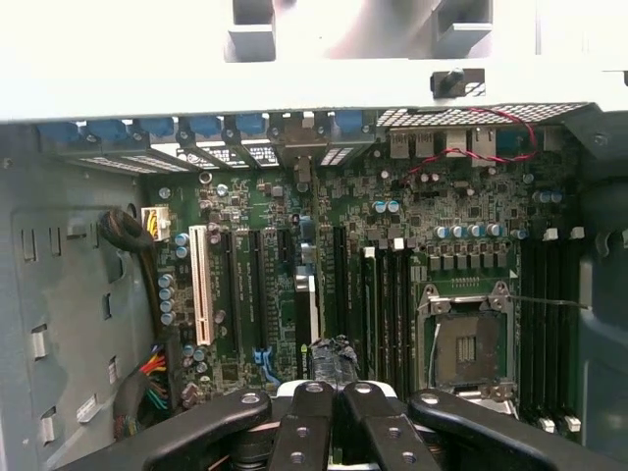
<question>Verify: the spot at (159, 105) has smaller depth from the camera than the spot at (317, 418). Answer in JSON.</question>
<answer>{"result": false}</answer>
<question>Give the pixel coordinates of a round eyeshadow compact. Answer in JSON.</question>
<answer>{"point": null}</answer>
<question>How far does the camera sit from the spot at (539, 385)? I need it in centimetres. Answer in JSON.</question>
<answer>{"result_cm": 30.2}</answer>
